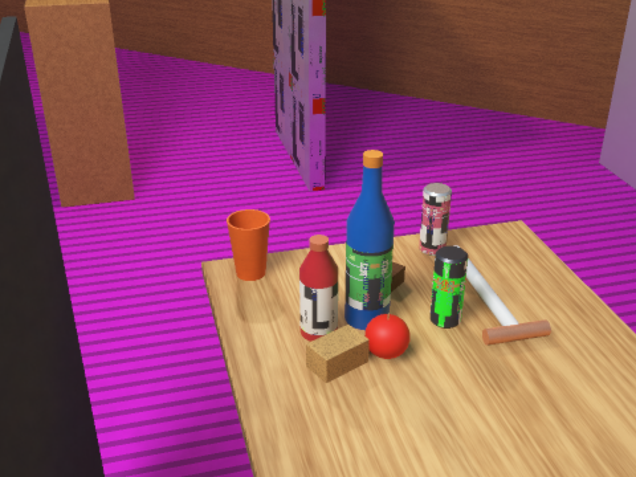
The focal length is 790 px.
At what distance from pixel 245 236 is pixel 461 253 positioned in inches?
14.85

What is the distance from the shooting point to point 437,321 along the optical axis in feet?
4.28

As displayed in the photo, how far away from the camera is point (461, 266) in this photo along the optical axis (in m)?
1.25

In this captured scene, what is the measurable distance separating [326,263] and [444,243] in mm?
368

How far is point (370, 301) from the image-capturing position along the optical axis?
50.26 inches

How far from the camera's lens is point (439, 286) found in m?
1.27

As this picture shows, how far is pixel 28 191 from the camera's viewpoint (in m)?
1.08

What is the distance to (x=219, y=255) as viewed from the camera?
2743mm

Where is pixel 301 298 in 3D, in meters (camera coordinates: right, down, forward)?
(-0.026, 0.096, 1.256)

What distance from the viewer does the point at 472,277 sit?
1.41 meters

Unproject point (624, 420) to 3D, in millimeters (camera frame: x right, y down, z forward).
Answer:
(442, 262, 1115)

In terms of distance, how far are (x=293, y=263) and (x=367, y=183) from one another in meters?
0.34

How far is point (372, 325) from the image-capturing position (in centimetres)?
121.9

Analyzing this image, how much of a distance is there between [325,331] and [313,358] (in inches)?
3.19

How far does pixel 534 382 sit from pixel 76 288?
1.76 m

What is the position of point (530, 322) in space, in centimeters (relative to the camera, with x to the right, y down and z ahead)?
(34.9, 13.8, 127.9)

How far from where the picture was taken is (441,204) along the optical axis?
1.46m
